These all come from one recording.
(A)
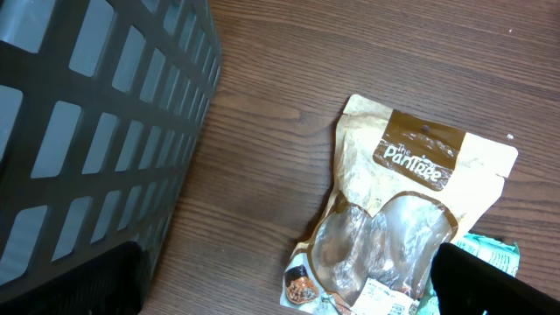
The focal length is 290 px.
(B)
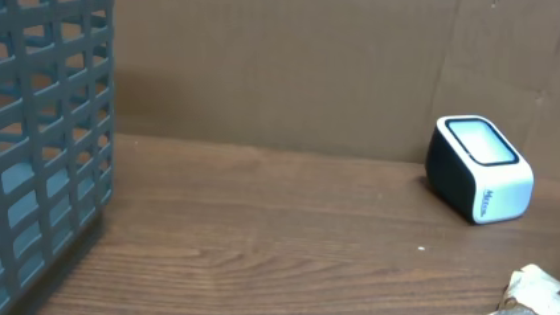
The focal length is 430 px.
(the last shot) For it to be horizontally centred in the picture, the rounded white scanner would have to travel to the left.
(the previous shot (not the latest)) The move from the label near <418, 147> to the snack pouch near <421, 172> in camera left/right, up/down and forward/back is 0.1 cm right, 2.3 cm down and 0.3 cm back.
